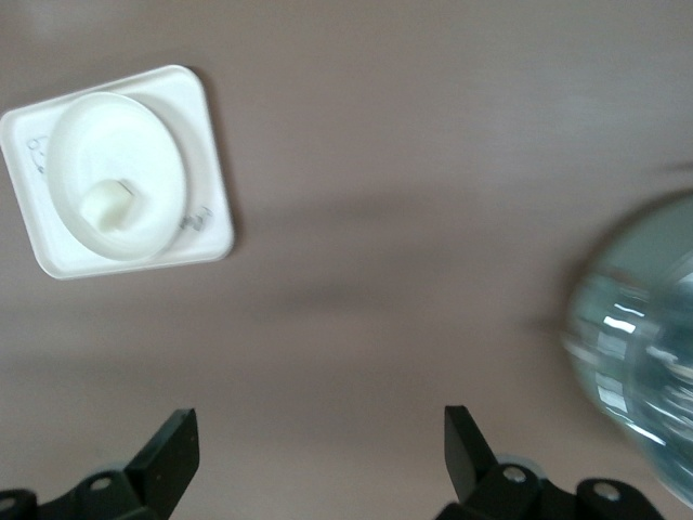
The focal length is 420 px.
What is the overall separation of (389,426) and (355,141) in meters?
0.328

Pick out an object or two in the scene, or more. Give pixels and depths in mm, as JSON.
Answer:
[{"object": "plate", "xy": [107, 142], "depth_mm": 494}, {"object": "bun", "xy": [112, 203], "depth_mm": 506}]

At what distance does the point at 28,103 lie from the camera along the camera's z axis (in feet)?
1.710

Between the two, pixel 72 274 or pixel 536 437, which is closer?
pixel 536 437

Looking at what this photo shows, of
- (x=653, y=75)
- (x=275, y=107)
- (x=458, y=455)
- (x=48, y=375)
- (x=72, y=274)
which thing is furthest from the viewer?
(x=48, y=375)

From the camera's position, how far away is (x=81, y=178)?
51.5 cm

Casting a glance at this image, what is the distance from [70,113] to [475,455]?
568 mm

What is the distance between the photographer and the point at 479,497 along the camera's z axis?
9.4 cm

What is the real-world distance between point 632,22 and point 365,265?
32.2 cm

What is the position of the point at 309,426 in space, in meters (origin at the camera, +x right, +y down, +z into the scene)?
(-0.050, 0.207, 0.525)

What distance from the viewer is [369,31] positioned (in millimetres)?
404

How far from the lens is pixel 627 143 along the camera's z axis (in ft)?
1.214

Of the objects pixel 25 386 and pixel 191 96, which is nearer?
pixel 191 96

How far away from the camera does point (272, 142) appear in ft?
1.490

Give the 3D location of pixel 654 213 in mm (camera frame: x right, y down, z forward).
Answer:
(274, -43, 373)

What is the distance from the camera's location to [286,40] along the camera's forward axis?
0.426m

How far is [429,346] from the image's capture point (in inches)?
18.14

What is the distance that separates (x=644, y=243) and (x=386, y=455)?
359 millimetres
